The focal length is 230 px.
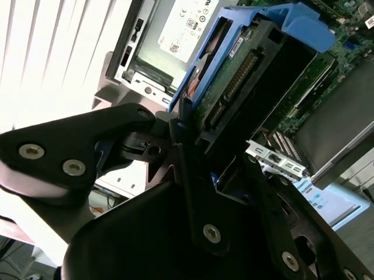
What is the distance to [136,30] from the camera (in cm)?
26.4

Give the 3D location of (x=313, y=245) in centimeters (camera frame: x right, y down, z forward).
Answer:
(5.4, 4.5, 9.7)

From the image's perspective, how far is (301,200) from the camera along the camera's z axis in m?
0.113

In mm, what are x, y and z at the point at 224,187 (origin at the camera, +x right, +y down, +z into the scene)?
(20, 26, 123)

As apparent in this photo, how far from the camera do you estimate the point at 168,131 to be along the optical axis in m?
0.117

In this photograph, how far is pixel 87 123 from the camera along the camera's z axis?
0.293 ft

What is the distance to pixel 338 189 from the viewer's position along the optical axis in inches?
20.84

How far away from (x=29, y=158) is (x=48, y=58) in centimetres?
48.3

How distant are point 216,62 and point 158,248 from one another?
0.113 m

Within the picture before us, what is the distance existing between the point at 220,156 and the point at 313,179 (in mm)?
296

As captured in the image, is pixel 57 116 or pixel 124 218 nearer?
pixel 124 218

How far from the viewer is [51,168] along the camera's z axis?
0.068 meters

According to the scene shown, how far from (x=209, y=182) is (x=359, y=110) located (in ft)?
1.233

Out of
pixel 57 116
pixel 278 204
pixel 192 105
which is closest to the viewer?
pixel 278 204

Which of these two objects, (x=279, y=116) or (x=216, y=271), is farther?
(x=279, y=116)

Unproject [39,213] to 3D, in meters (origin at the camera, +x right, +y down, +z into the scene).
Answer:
(-0.042, 0.022, 0.066)

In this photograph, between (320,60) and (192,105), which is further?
(320,60)

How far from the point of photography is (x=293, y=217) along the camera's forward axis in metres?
0.107

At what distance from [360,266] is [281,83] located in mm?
79

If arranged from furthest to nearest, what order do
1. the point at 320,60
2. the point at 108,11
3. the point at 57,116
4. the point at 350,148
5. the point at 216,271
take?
the point at 57,116 → the point at 108,11 → the point at 320,60 → the point at 350,148 → the point at 216,271

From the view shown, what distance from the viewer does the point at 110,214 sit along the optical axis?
66 millimetres

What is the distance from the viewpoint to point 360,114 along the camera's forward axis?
0.347 metres
